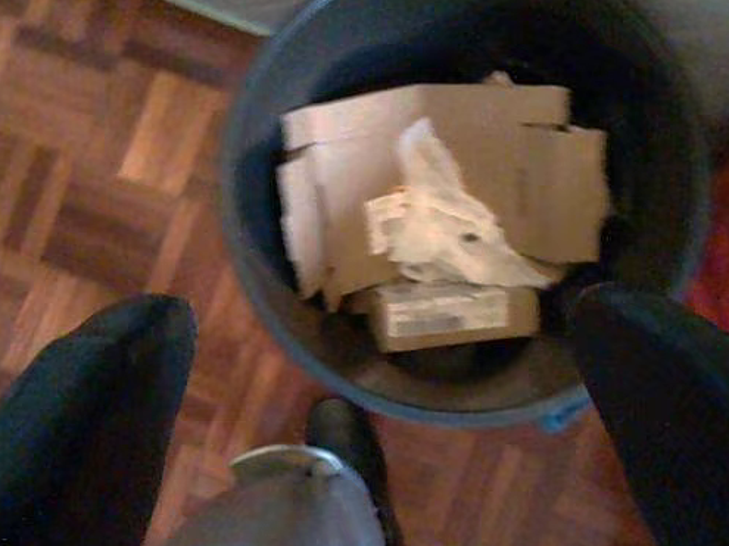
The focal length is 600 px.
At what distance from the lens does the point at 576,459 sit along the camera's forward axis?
0.62 metres

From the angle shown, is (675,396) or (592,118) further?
(592,118)

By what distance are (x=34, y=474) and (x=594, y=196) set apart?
0.44 m

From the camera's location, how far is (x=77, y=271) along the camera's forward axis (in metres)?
0.68

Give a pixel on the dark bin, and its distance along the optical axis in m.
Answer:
(466, 206), 0.482 m

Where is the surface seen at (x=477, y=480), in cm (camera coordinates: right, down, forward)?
(12.0, 22.0, 62.7)

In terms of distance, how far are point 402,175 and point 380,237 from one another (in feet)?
0.18

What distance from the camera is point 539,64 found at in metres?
0.47

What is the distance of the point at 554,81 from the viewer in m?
0.48

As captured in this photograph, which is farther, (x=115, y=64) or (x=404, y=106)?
(x=115, y=64)

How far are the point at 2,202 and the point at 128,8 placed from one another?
0.860ft

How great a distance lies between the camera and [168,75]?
2.197 feet

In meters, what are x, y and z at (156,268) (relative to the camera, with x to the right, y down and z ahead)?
(-0.231, -0.005, 0.673)

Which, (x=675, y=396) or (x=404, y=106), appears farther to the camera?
(x=404, y=106)

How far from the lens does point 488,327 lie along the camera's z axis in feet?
1.61

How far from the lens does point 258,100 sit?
0.41 metres

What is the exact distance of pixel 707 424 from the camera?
0.220 feet

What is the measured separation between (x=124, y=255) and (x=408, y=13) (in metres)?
0.42
